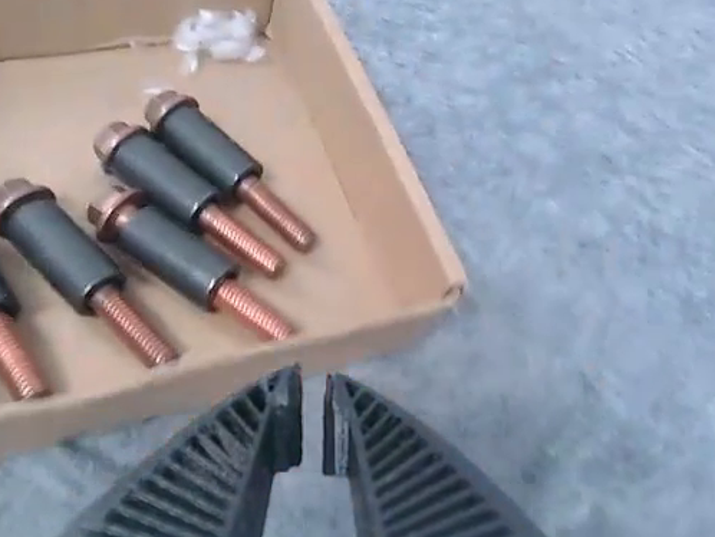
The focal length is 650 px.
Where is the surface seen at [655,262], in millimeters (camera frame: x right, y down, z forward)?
(108, -2, 240)

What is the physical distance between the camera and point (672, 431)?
20.9 centimetres

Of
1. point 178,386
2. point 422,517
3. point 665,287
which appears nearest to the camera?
point 422,517

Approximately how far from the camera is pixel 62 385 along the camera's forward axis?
19.2cm

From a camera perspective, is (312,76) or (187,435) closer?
(187,435)

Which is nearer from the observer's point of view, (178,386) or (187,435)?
(187,435)

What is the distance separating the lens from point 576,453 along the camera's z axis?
0.650ft

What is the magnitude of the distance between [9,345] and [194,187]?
0.07 meters

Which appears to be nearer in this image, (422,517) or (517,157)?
(422,517)

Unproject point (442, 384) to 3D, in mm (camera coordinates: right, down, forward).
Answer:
(26, 36, 202)

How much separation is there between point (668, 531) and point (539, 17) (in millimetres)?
233

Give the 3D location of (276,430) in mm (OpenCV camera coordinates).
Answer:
(-15, 29, 117)

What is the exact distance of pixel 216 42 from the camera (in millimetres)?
258

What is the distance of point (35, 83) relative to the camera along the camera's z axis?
0.788ft

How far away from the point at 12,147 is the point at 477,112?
177mm

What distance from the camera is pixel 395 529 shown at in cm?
8.7

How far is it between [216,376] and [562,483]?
10.5 centimetres

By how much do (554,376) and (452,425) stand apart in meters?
0.04

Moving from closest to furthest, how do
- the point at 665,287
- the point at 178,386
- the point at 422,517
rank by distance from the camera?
the point at 422,517 < the point at 178,386 < the point at 665,287

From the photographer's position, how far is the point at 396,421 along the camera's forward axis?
0.11 metres

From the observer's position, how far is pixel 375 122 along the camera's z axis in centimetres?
21.5

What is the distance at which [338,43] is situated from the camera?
22.6 cm

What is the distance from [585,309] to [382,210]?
0.08 m
